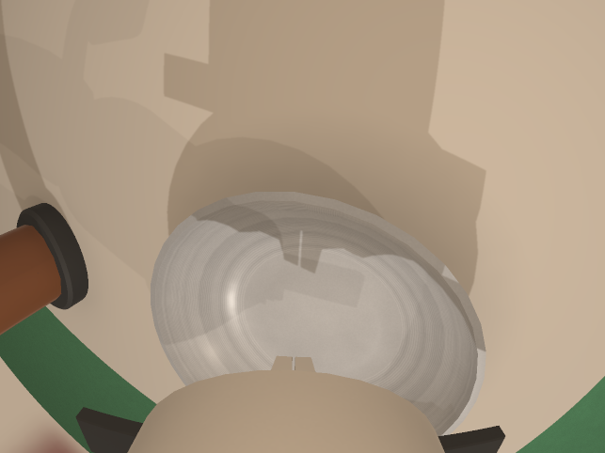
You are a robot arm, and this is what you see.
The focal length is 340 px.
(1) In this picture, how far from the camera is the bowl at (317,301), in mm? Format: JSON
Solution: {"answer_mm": 153}
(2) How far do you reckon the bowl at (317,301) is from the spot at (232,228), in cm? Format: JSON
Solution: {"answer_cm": 5.2}
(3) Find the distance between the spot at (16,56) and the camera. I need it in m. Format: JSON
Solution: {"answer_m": 0.182}
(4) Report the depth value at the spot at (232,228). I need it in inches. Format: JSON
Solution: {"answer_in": 5.3}
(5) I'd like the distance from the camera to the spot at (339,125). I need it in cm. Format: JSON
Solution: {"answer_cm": 12.6}
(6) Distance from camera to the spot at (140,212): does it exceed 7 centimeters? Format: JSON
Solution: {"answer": true}
